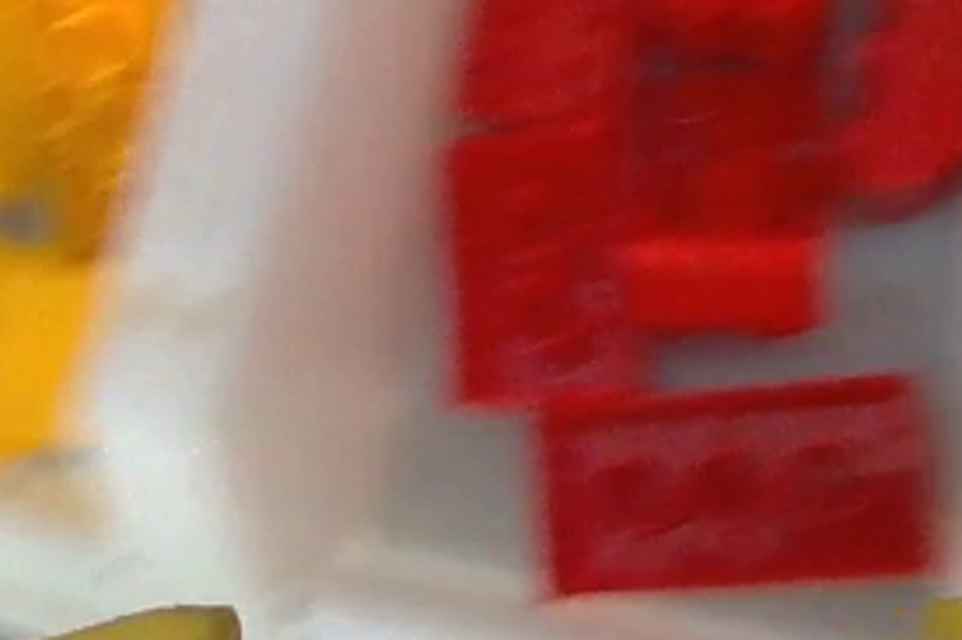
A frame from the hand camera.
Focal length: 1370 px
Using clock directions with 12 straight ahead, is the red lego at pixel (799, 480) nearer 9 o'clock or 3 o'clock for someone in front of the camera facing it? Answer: 9 o'clock
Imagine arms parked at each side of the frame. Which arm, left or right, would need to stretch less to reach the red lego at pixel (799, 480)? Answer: Right
